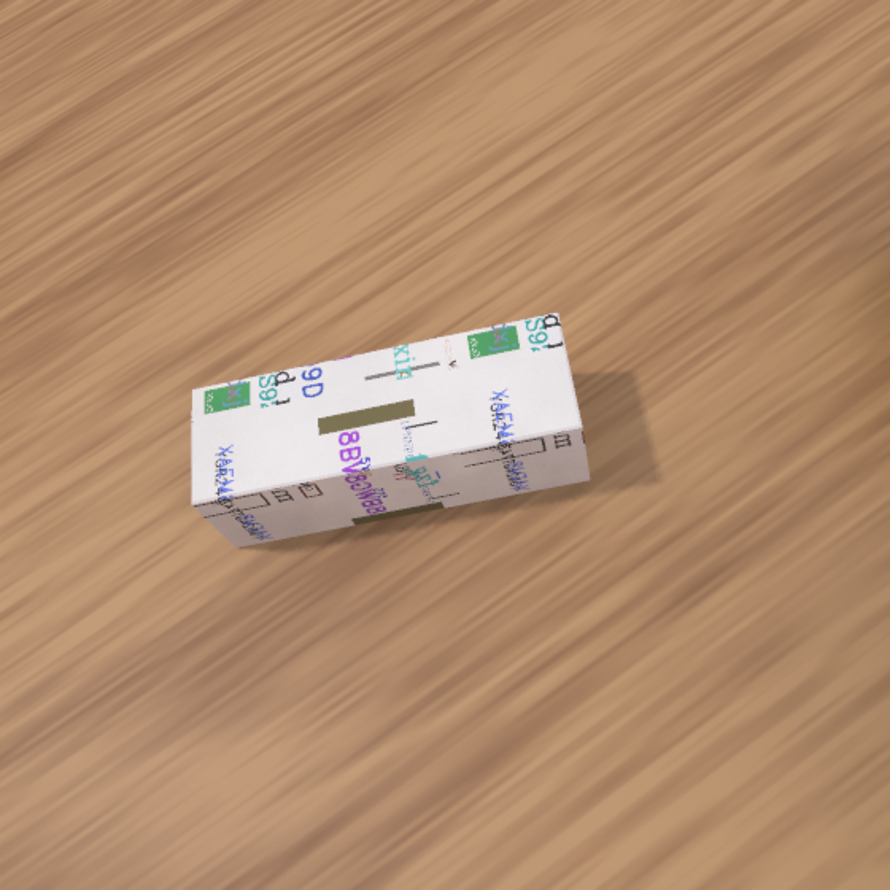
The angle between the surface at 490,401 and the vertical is 90 degrees.
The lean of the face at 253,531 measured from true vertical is 0 degrees.
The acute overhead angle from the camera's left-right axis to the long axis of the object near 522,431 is 7 degrees.
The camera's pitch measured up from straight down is 29 degrees.
